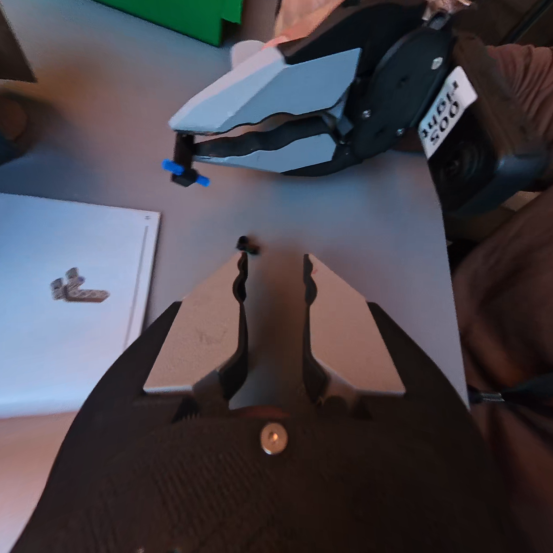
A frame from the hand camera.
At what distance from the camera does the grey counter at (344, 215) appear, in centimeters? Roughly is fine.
around 21 centimeters
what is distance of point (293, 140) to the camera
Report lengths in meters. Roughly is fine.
around 0.14 meters
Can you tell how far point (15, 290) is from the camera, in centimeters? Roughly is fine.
around 12 centimeters
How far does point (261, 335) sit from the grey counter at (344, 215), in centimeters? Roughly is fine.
around 13 centimeters
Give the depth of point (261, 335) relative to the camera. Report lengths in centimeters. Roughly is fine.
around 15 centimeters
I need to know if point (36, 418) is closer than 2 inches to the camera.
no
